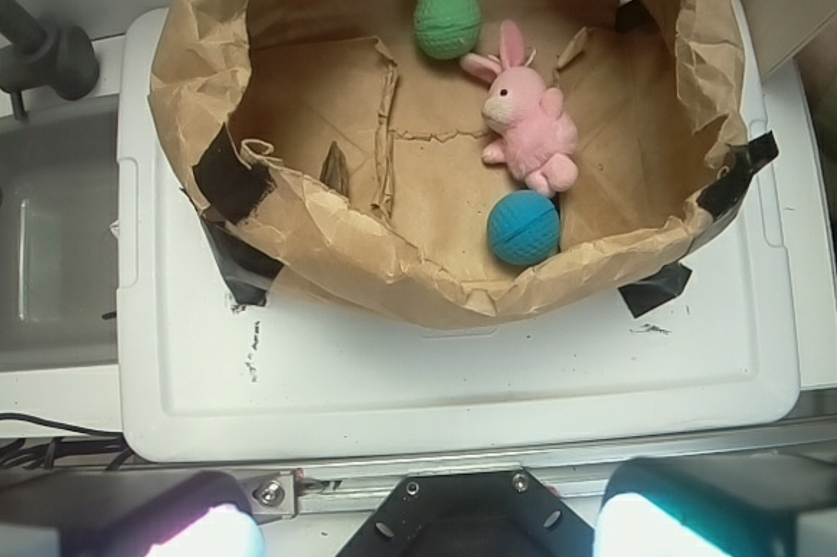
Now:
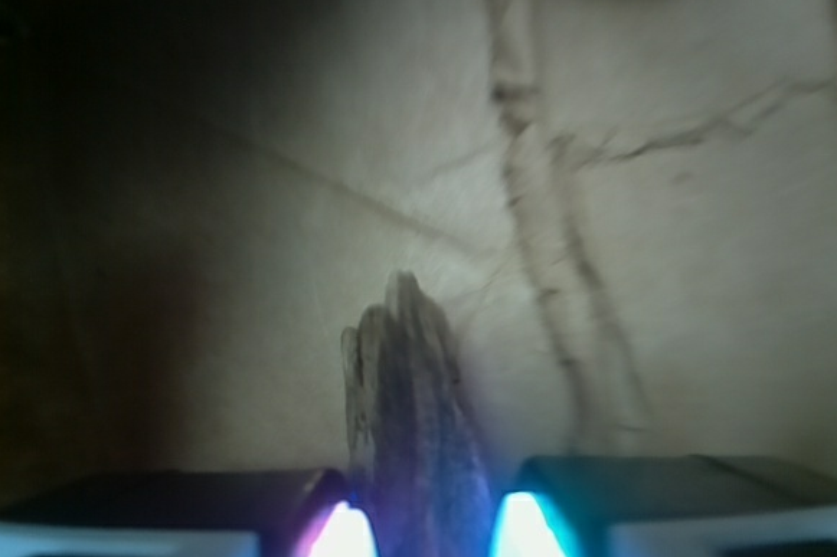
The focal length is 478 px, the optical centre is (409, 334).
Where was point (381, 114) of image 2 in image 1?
[351, 109]
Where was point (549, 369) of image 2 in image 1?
[376, 184]
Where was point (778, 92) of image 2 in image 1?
[456, 131]
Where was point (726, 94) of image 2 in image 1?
[442, 128]
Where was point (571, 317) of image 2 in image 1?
[384, 173]
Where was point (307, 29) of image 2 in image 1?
[337, 81]
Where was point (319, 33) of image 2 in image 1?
[340, 83]
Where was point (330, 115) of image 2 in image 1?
[337, 106]
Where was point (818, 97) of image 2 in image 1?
[468, 134]
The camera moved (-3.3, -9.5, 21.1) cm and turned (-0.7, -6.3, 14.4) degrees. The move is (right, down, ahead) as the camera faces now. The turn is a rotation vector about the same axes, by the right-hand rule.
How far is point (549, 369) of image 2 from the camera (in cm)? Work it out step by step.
Match in image 1: (376, 184)
Lens distortion: small
Corrected for the turn = (376, 184) rotated by (0.7, 6.3, -14.4) degrees = (391, 185)
Parallax in y = 185 - 369 = -184 px
Pixels from centre = 185 - 334 = -149 px
Depth = (focal length * move down - pixels from centre * move ahead) / parallax = (478 * (-9.5) - (-149) * 21.1) / (-184) = (-4541 - (-3143.9)) / (-184) = -1397.1 / (-184) = 7.6 cm
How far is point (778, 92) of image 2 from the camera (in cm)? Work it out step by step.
Match in image 1: (456, 131)
Lens distortion: too large to triangulate
Depth ~ 7.1 cm
